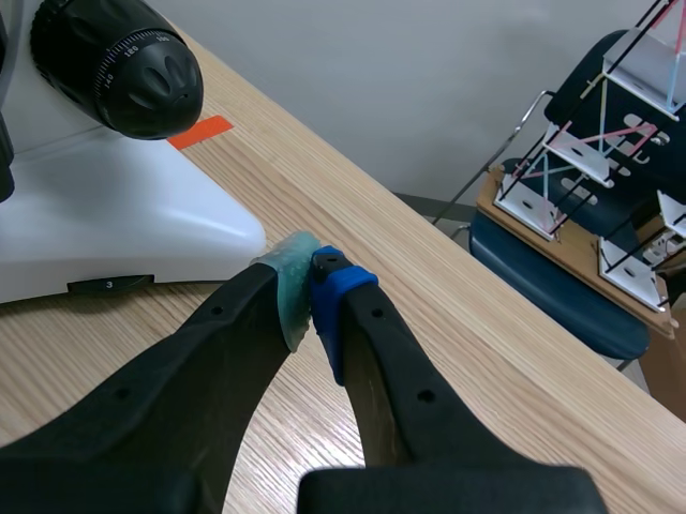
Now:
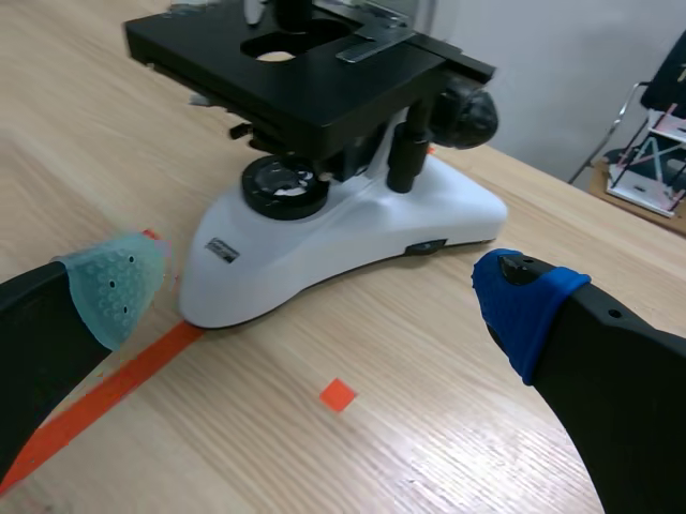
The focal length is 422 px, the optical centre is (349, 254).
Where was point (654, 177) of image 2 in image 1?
[542, 195]
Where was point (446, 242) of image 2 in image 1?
[154, 279]
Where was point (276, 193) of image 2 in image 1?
out of view
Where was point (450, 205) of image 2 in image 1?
[149, 223]
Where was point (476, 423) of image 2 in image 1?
out of view
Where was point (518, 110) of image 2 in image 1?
[426, 98]
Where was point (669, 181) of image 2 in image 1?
[557, 201]
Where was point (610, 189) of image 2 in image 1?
[498, 200]
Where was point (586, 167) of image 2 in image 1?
[484, 172]
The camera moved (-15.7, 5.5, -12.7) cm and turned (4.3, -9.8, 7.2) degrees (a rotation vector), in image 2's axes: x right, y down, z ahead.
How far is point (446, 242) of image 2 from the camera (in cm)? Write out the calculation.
In image 1: (154, 279)
Lens distortion: small
With the camera's turn undone = (154, 279) rotated by (-4.3, 9.8, -7.2) degrees = (241, 327)
Disparity in x = 241 - 446 = -205 px
Pixels from centre = 241 - 349 = -108 px
Depth = (focal length * move right - pixels from centre * move ahead) / disparity = (422 * (-15.7) - (-108) * (-12.7)) / (-205) = (-6625.4 - 1371.6) / (-205) = -7997 / (-205) = 39.0 cm
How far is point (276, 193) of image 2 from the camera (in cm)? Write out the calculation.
In image 1: out of view, so can't triangulate
Estimated depth ≈ 28.8 cm
